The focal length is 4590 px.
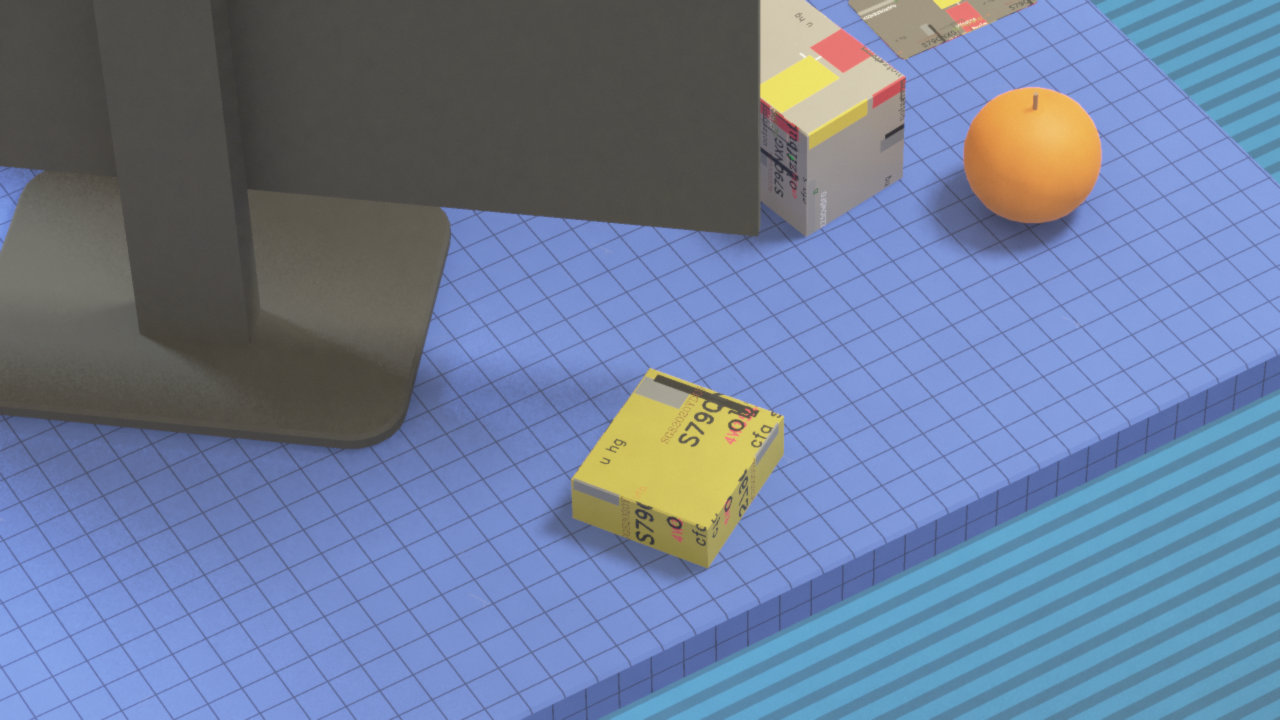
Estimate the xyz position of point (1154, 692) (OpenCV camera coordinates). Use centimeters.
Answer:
(34.5, 22.3, 308.1)

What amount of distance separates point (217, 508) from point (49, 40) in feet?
0.768

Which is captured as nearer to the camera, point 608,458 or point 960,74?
point 608,458

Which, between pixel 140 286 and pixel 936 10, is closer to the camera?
pixel 140 286

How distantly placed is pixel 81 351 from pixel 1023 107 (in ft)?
1.565

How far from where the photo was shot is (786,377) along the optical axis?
7.299ft

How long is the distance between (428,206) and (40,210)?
0.195 meters

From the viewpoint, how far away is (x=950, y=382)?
2220 mm

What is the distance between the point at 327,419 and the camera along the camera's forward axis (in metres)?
2.198

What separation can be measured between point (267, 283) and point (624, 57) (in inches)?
10.35

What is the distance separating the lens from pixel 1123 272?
2270mm

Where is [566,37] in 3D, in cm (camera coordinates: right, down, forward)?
(-3.3, -14.7, 209.1)

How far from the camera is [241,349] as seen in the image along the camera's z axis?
2.231m

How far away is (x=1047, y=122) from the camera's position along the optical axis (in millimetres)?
2255

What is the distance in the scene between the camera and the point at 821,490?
2173 millimetres

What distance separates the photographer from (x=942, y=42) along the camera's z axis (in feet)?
7.835

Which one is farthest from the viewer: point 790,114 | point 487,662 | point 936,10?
point 936,10
